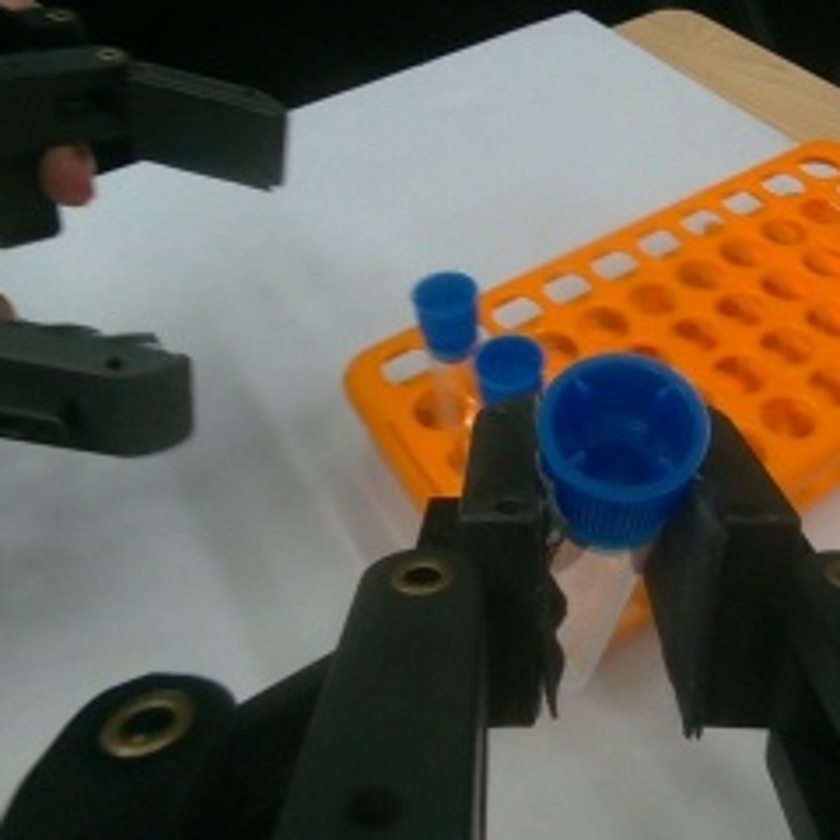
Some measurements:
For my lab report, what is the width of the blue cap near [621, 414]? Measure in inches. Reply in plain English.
In reality, the blue cap near [621, 414] is 0.7 in wide.
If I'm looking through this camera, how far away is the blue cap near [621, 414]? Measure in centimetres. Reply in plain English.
From the lens, the blue cap near [621, 414] is about 8.9 cm away.
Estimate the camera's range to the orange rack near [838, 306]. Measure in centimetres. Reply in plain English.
The range from the camera to the orange rack near [838, 306] is 27.3 cm.
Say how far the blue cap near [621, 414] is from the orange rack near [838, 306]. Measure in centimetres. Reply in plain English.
The blue cap near [621, 414] and the orange rack near [838, 306] are 21.5 cm apart.
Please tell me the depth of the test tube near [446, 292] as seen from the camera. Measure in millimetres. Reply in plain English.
Relative to the camera, the test tube near [446, 292] sits at a depth of 185 mm.
